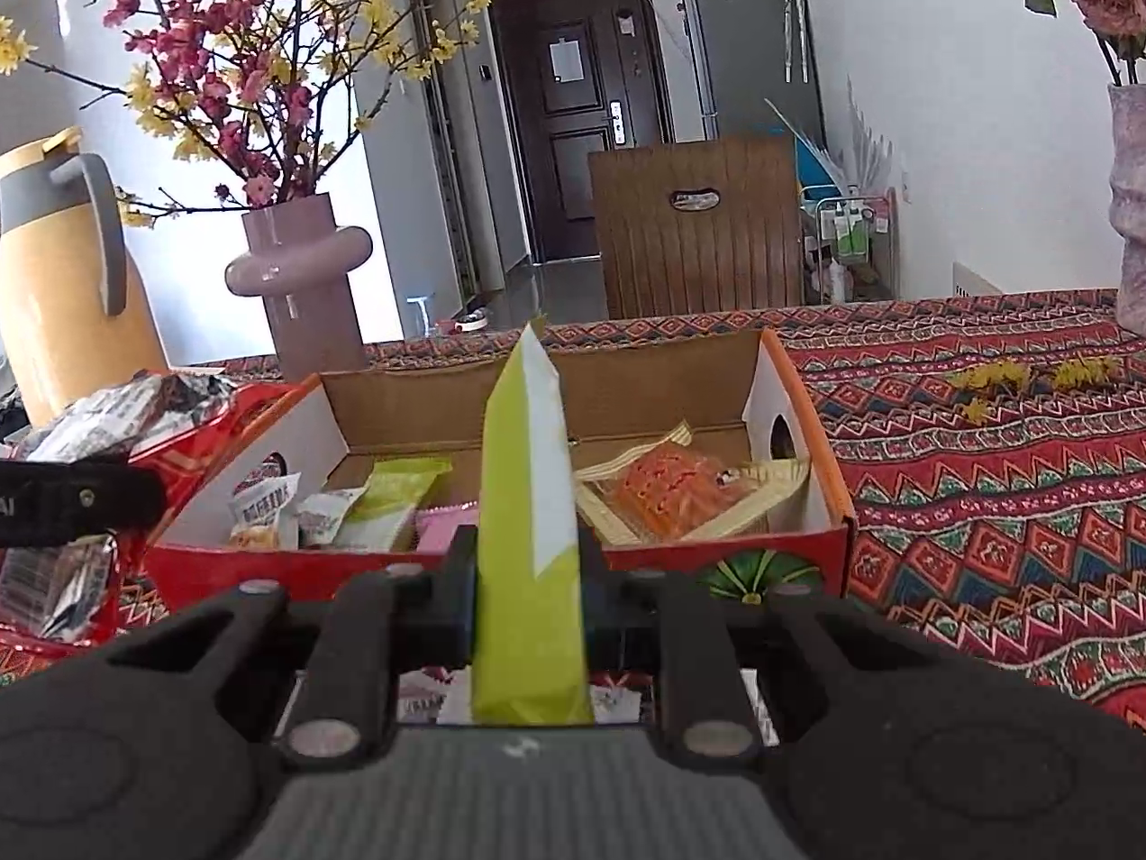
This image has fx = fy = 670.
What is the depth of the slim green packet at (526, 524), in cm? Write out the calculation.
Actual size: about 1.7 cm
Edge pixels: (478, 528), (576, 521)
Apparent size = sqrt((576 - 478)^2 + (528 - 521)^2) = 98 px
Depth = focal length * actual size / apparent size = 670 * 1.7 / 98 = 11.6 cm
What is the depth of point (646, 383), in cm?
44.2
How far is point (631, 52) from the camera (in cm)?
432.8
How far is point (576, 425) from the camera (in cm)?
46.3
